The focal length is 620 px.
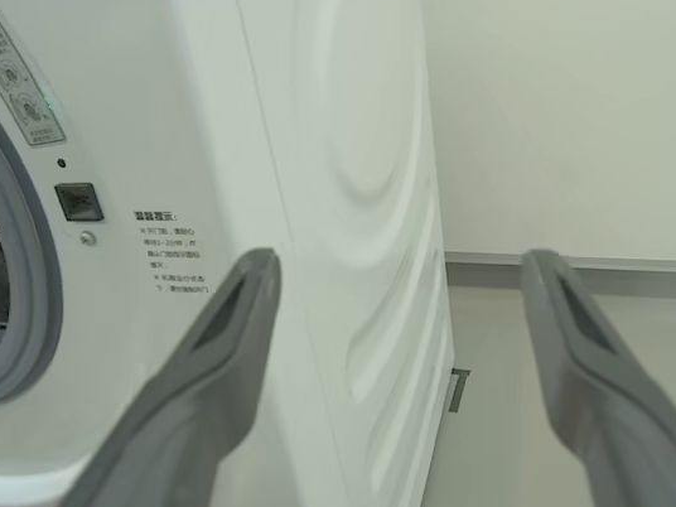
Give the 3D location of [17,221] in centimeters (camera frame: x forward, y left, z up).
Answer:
(35.9, 18.5, 1.8)

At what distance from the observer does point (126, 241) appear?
1.042 ft

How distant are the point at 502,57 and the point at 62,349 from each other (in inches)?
27.78

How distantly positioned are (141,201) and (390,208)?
0.296 metres

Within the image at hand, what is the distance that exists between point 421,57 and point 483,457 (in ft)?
1.624

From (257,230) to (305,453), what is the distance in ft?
0.491

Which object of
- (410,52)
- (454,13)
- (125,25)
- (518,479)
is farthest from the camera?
(454,13)

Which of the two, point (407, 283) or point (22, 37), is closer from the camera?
point (22, 37)

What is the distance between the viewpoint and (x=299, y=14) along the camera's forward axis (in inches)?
14.51

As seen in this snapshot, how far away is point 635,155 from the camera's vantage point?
2.885ft

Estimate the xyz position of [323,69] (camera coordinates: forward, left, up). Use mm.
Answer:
(405, 13, 120)

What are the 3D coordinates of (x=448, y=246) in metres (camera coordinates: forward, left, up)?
(1.047, -0.179, 0.012)

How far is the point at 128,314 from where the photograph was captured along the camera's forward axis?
0.367m

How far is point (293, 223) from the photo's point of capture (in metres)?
0.362

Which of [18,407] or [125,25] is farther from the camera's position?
[18,407]

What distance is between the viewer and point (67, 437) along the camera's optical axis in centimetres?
45.7

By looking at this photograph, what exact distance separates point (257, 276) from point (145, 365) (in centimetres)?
28.4

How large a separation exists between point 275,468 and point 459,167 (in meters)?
0.692

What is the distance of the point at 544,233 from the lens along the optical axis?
982mm

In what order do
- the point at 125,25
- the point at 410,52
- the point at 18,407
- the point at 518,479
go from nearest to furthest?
the point at 125,25, the point at 18,407, the point at 410,52, the point at 518,479

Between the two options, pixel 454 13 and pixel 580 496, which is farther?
pixel 454 13

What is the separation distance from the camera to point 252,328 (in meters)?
0.094

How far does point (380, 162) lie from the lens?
0.538m
